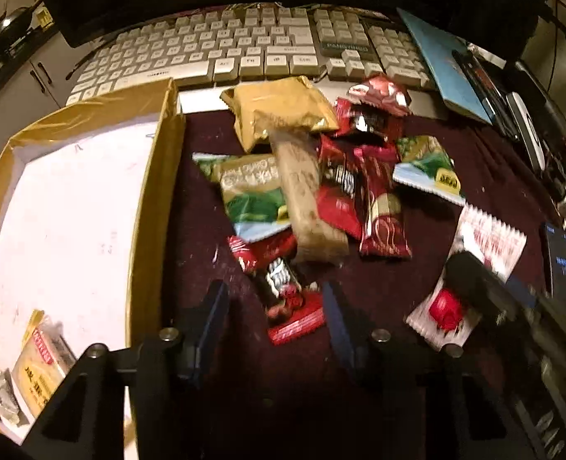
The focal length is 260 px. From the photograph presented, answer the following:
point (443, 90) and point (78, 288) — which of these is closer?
point (78, 288)

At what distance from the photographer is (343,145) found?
17.8cm

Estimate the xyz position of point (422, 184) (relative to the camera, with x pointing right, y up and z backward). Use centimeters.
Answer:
(8.4, 2.7, -13.6)

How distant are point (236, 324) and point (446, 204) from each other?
0.164 meters

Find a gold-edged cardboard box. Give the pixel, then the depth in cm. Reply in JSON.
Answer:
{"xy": [152, 182], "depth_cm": 12.3}

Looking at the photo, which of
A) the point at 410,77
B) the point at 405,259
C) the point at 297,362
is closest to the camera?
the point at 297,362

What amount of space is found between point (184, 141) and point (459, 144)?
0.244m

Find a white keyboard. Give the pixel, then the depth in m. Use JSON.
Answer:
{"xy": [235, 50], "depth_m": 0.193}

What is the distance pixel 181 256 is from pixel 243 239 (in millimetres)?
50

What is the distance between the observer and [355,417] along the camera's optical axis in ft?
0.348

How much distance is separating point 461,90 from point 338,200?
203 mm

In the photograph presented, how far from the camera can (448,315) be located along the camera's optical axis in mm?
101

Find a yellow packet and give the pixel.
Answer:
(42, 369)

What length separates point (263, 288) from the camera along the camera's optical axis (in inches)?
4.91

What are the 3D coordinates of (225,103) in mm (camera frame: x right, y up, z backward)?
(-45, 100, -180)

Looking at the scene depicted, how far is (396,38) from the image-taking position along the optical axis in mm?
210

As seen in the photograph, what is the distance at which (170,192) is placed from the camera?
0.145 meters

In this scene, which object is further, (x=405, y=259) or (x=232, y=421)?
(x=405, y=259)

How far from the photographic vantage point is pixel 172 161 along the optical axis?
0.497 ft

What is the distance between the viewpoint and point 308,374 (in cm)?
11.7
